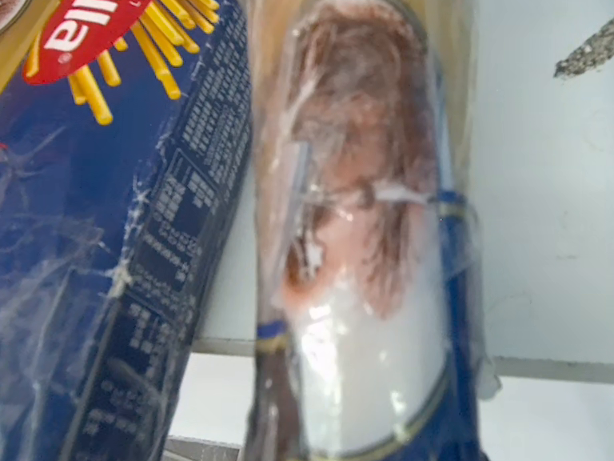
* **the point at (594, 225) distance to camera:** 11.7cm
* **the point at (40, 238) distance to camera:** 11.7cm
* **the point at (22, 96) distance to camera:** 14.0cm
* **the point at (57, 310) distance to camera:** 11.0cm
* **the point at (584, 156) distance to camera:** 12.6cm
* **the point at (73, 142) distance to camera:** 13.0cm
